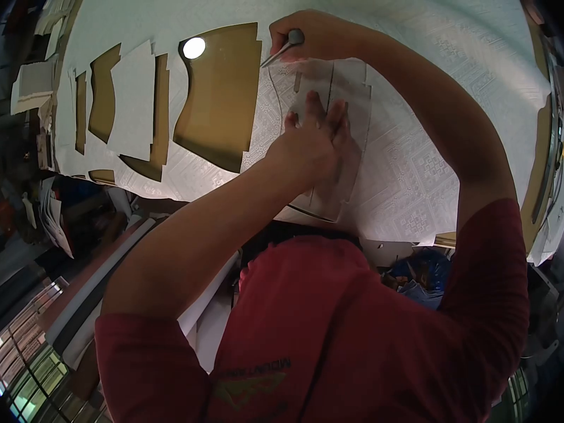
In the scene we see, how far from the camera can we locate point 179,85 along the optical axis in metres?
0.332

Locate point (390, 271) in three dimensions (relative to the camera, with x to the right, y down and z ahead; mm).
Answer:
(783, 434, 1377)

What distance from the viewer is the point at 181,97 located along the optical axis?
0.342 metres

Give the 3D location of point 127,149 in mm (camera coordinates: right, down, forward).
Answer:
(-370, -148, 406)

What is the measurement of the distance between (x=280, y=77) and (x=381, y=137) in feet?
0.637

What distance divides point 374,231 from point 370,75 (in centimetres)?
27.6

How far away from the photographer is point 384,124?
0.998 ft

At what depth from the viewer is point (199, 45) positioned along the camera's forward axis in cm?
143.6

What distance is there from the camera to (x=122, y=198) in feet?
5.417

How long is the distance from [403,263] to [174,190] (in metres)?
1.488

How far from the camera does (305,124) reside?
28.4 centimetres

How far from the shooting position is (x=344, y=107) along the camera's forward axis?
0.300 m

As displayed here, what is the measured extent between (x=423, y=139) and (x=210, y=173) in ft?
1.297

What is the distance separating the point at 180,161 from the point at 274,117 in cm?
20.9

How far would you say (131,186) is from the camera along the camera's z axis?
1.463 feet

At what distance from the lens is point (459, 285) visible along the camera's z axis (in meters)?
0.176

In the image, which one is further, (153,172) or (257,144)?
(153,172)

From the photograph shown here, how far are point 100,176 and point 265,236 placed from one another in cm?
52.5

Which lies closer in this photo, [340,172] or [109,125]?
[340,172]

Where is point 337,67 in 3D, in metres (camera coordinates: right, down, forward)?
(0.091, -0.229, 0.281)
